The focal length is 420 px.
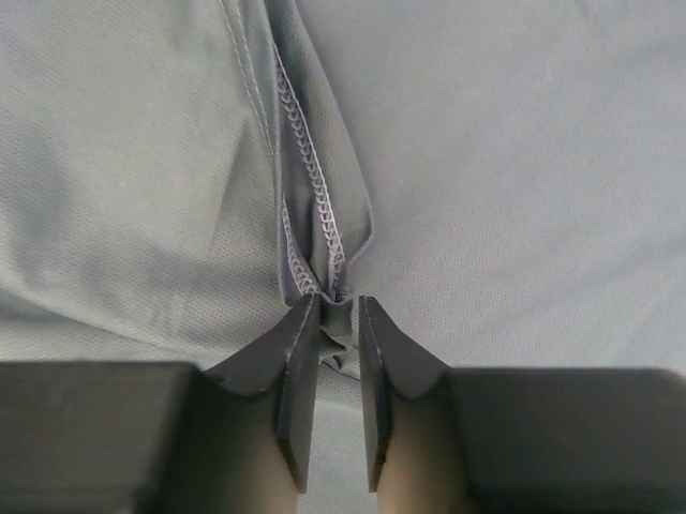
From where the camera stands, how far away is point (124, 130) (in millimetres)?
144

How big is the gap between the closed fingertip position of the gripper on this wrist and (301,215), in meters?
0.037

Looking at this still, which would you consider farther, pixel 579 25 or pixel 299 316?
pixel 579 25

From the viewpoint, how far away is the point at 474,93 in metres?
0.158

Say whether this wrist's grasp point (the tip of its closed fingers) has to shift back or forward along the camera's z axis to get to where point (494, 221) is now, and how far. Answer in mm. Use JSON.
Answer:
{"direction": "forward", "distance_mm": 22}

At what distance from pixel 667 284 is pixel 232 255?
0.192 m

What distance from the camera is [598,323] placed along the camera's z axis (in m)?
0.189

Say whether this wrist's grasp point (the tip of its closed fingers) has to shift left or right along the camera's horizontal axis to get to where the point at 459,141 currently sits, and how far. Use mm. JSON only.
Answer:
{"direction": "right", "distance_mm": 47}

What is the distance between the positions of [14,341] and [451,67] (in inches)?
7.57

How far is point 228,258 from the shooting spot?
0.160m

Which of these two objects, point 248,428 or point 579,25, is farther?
point 579,25

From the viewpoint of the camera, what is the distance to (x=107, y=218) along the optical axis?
0.150 meters

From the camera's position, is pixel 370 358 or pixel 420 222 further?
pixel 420 222

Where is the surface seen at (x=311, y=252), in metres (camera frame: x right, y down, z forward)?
(-0.013, -0.002, 0.162)

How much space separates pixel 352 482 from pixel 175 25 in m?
0.197

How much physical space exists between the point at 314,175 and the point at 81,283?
0.312ft

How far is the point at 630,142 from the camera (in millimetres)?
171

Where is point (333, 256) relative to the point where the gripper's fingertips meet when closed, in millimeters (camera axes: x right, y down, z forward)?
(-1, -18, 11)

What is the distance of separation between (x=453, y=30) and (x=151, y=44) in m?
0.106

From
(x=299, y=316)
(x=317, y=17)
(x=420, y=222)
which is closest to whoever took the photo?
(x=299, y=316)

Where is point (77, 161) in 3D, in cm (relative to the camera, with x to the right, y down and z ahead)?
(-9.2, -3.3, 14.4)

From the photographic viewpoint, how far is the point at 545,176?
0.170m

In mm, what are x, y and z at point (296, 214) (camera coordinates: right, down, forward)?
(-18, -16, 158)

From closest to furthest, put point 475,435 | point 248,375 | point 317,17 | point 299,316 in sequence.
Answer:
point 475,435 < point 248,375 < point 299,316 < point 317,17

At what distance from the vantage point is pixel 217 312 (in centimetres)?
16.4

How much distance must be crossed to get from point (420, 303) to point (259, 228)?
0.072 m

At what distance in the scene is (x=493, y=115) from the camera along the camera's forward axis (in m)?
0.161
